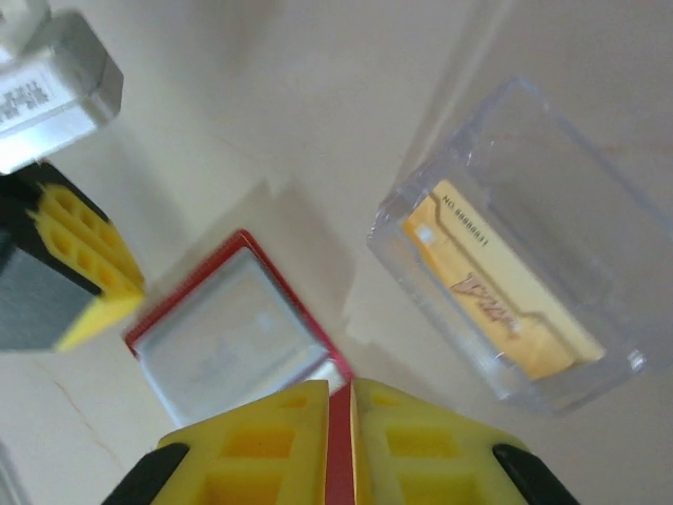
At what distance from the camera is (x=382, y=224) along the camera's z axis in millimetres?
209

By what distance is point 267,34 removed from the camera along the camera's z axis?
0.23m

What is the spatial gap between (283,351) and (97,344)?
0.13 m

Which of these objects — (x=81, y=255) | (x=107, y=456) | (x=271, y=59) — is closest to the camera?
(x=81, y=255)

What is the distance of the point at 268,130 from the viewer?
0.748 feet

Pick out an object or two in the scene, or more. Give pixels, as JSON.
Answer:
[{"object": "clear plastic box", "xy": [546, 147]}]

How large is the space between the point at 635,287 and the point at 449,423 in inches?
6.17

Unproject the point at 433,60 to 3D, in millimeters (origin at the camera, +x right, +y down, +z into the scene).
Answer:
(50, -96, 205)

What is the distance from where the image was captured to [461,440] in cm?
6.5

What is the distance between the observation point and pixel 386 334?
20.8cm

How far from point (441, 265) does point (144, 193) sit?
18.1 cm

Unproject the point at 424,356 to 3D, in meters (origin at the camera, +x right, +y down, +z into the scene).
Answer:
(0.044, 0.051, 0.202)

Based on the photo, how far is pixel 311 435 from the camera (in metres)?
0.07

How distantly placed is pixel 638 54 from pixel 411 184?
113 millimetres

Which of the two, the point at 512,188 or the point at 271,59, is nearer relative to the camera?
the point at 512,188

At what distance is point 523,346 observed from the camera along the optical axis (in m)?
0.17

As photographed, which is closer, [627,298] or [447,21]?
[627,298]

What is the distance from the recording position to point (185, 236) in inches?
9.46
